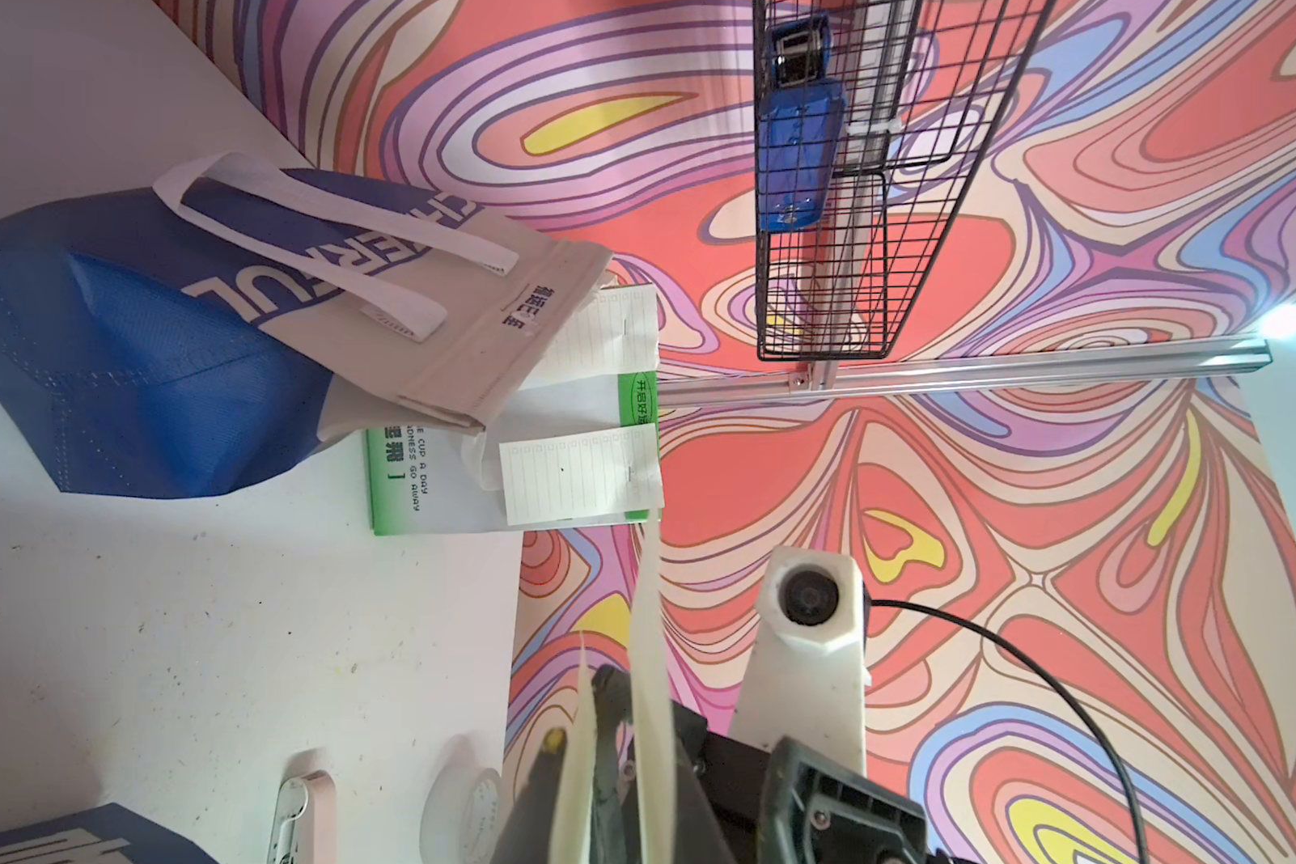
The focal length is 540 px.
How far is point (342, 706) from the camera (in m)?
0.47
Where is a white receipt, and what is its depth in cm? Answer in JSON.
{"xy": [606, 339], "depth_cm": 48.0}
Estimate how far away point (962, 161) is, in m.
0.44
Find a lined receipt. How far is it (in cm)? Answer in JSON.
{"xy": [590, 474], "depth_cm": 47.8}
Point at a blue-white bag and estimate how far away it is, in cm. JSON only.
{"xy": [406, 298], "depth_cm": 24.0}
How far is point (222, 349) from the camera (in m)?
0.23
